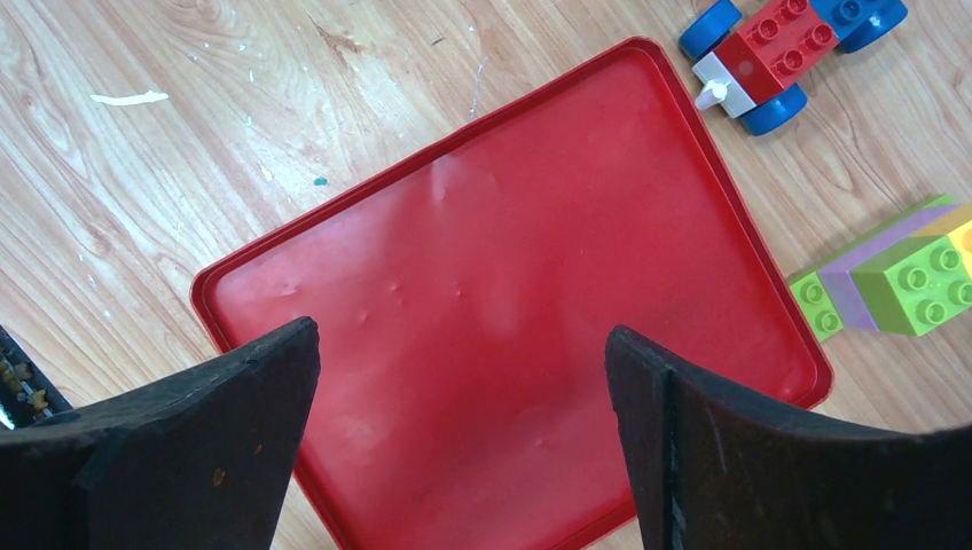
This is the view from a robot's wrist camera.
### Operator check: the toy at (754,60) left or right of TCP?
right

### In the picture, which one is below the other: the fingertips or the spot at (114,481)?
the spot at (114,481)

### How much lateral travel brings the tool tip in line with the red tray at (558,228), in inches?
1.7 in right

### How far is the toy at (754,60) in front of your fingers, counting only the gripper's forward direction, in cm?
11.5 cm

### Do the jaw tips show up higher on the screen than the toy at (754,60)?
no

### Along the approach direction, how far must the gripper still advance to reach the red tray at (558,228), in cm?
8.7 cm

